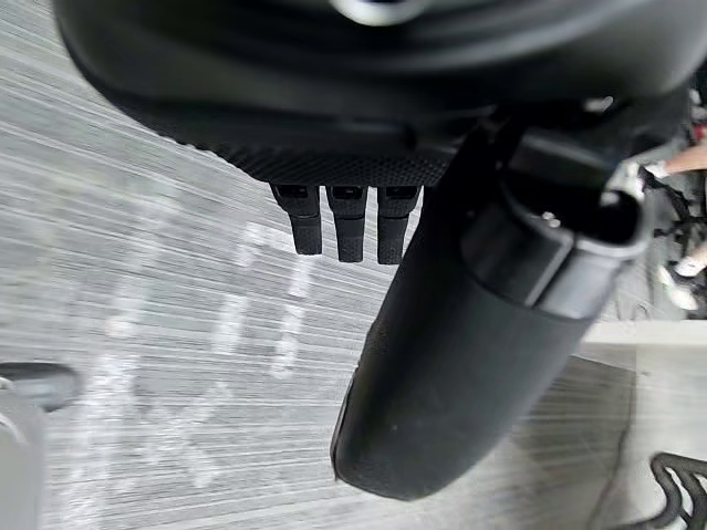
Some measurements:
In the real scene, pixel (94, 115) and pixel (469, 500) are separated by 121.9 cm, point to point.
Pixel (21, 54) lies at roughly 46.1 cm from the camera.
Pixel (143, 308) and pixel (32, 279) are 13.6 cm apart.
